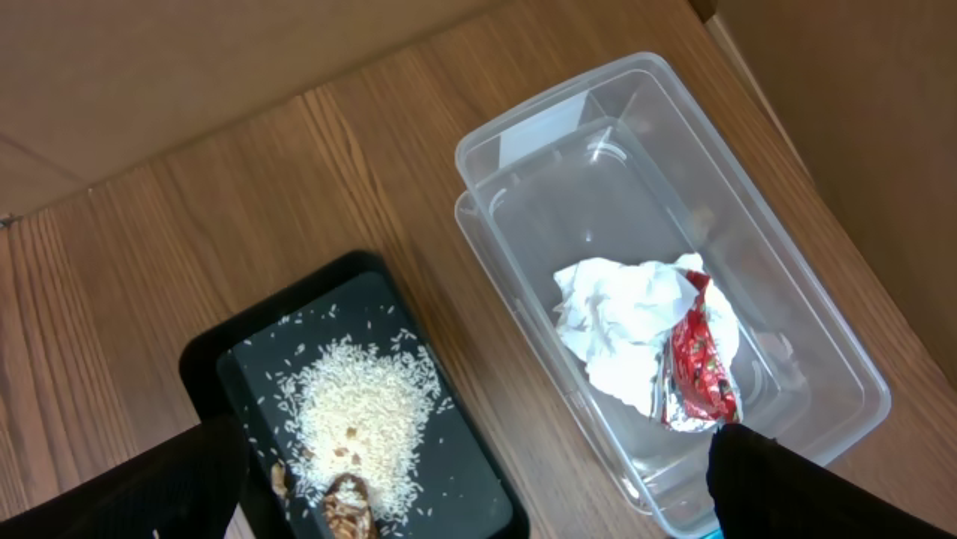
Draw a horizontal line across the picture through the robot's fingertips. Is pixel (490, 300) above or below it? In the picture, pixel (490, 300) is above the robot's fingertips.
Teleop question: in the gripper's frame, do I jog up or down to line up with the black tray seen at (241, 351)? Move down.
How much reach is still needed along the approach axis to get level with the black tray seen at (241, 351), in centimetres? The black tray seen at (241, 351): 27.8 cm.
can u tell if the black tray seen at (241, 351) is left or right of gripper Hmm, left.
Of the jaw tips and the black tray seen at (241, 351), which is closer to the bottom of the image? The jaw tips are closer to the bottom edge than the black tray seen at (241, 351).
